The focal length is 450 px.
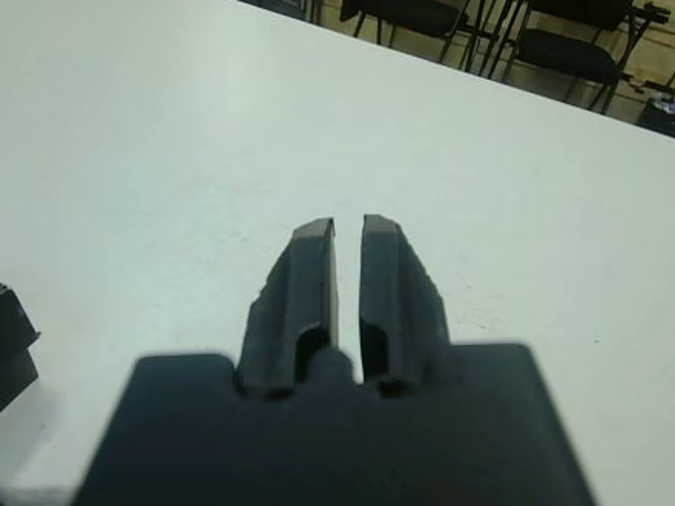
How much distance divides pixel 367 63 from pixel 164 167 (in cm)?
30.8

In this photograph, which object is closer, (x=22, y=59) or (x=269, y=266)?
(x=269, y=266)

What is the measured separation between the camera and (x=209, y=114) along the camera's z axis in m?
0.37

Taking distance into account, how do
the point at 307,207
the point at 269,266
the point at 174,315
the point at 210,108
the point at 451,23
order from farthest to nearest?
the point at 451,23 > the point at 210,108 > the point at 307,207 > the point at 269,266 > the point at 174,315

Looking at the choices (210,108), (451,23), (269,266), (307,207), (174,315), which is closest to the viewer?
(174,315)

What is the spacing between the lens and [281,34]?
1.767ft

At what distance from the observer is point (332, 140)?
1.216ft

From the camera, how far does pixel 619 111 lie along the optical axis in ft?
8.24

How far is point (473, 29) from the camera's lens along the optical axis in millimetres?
2427

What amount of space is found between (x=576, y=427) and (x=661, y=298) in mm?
139

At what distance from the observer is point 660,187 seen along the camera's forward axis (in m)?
0.41

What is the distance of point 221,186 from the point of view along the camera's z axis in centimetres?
30.0

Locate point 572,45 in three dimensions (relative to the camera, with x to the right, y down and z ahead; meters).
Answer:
(1.143, -1.010, 2.173)

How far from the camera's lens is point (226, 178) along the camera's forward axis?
0.31 metres

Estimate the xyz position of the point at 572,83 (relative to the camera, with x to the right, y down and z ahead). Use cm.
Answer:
(123.3, -88.8, 234.9)

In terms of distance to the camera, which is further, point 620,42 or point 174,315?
point 620,42

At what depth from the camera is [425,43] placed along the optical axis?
255.1cm

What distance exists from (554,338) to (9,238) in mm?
292

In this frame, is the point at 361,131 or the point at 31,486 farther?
the point at 361,131

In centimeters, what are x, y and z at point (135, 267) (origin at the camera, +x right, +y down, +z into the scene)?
(-10.3, 0.7, 23.5)

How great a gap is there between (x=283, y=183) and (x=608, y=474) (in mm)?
242

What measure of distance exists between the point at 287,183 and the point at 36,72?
240 millimetres

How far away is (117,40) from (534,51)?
82.84 inches
